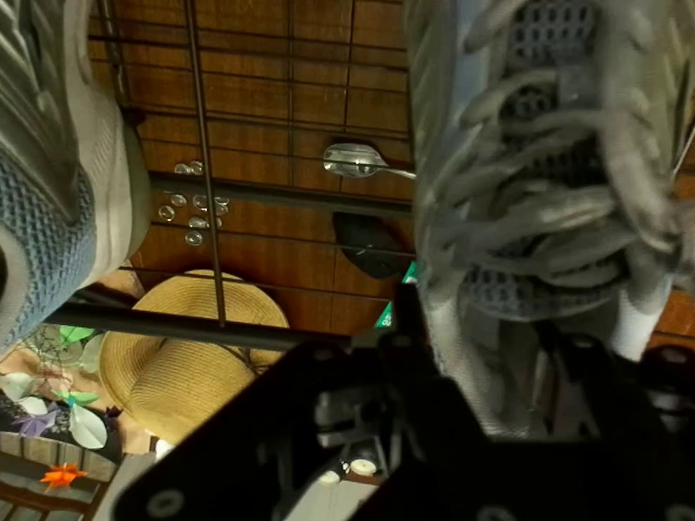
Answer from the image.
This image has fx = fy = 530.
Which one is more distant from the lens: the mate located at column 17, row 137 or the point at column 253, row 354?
the point at column 253, row 354

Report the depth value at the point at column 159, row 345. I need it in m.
around 0.736 meters

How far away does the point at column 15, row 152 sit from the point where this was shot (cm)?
around 16.4 centimeters

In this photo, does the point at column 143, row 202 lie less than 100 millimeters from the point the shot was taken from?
no

